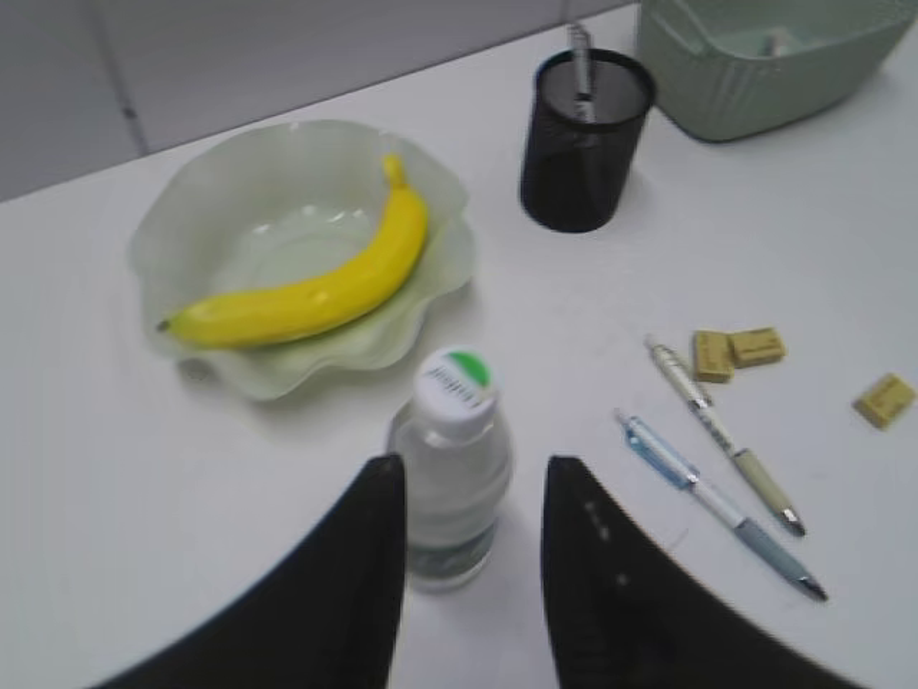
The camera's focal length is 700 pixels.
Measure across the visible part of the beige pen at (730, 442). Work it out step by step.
True size ≈ 14.4 cm
Opposite edges: (648, 336), (802, 535)
Size in the image = √((802 - 648)² + (535 - 336)²) = 252 px
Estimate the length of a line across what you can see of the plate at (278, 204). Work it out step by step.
True size ≈ 20.1 cm
Opposite edges: (141, 289), (464, 223)
Size in the image = √((464 - 141)² + (289 - 223)²) = 330 px
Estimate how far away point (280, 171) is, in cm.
50.5
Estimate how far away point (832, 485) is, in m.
0.41
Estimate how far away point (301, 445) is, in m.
0.42
